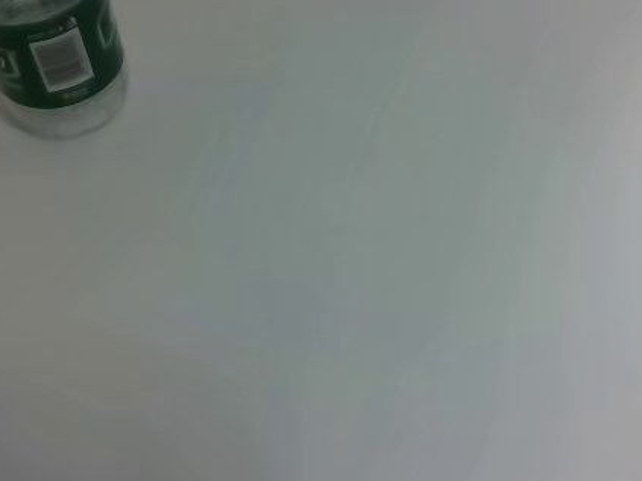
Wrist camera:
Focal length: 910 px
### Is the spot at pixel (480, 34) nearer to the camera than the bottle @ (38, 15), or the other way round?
Pretty sure it's the bottle @ (38, 15).

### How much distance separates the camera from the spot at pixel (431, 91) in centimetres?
About 42.3 cm from the camera.

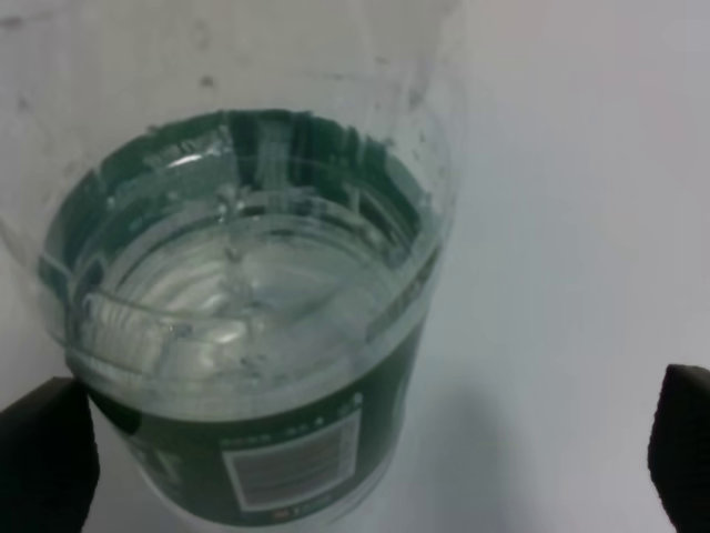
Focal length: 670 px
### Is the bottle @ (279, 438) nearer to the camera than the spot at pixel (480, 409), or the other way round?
Pretty sure it's the bottle @ (279, 438).

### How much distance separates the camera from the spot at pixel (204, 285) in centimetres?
About 16.1 cm from the camera.

